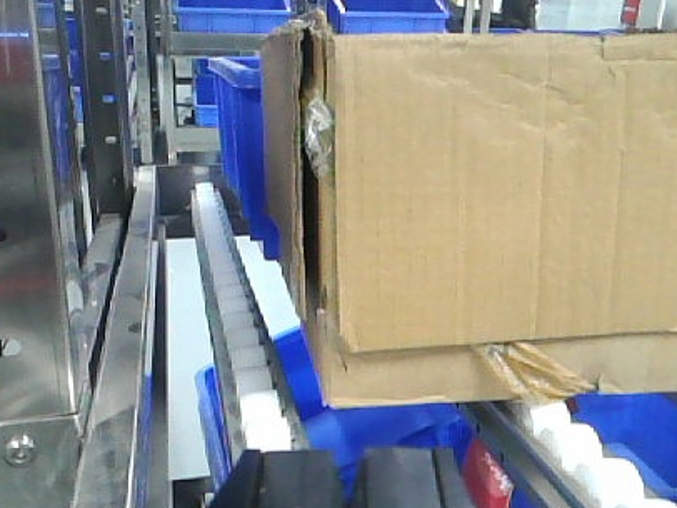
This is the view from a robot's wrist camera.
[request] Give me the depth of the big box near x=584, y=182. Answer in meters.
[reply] 0.409 meters.
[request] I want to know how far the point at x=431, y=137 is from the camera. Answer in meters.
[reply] It's about 0.397 meters away.
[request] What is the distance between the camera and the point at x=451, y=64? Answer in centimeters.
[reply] Close to 39.2 centimeters.
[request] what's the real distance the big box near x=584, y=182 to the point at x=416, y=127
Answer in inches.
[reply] Estimated: 3.5 inches.
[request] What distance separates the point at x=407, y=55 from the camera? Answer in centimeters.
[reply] Roughly 38.9 centimeters.
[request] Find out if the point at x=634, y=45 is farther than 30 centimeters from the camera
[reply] Yes
